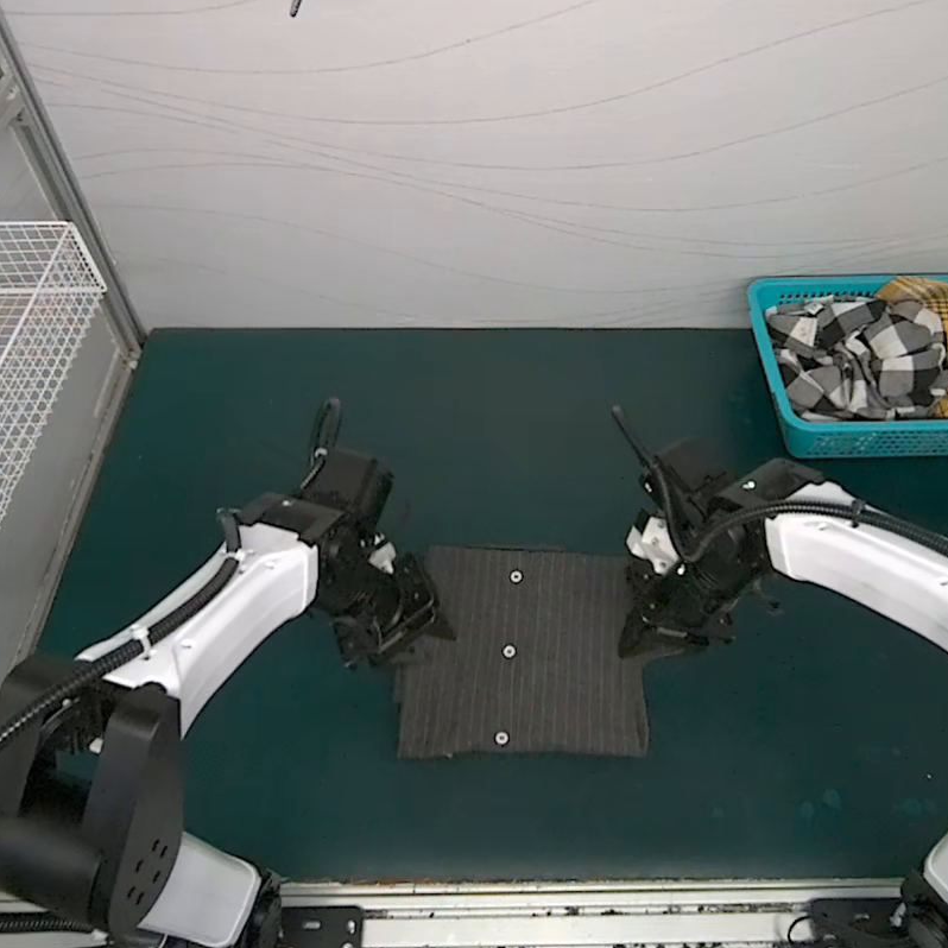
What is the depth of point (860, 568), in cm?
57.0
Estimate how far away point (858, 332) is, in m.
1.09
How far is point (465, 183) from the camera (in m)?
1.09
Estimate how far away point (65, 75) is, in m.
0.97
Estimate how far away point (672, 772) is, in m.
0.85
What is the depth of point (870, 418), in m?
1.07
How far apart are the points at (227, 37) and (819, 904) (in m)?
1.03
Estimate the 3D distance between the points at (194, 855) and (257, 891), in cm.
12.3
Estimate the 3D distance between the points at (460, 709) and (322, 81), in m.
0.70
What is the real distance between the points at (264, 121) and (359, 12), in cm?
19.2
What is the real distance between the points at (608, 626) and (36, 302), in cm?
62.6
